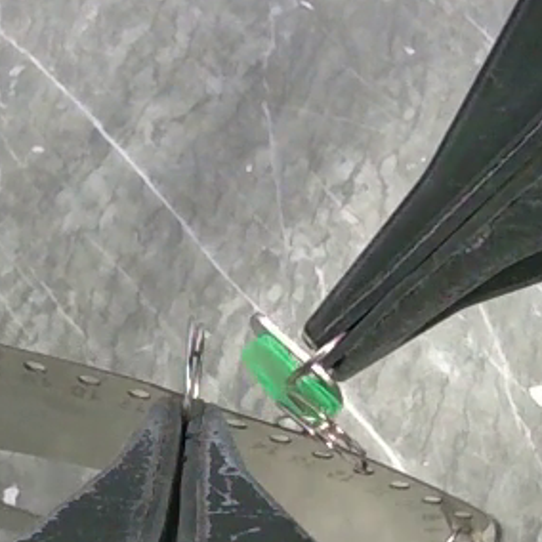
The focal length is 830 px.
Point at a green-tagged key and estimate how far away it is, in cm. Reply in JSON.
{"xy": [270, 361], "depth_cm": 16.1}
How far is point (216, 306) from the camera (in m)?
0.39
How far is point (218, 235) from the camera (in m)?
0.41
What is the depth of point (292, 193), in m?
0.42
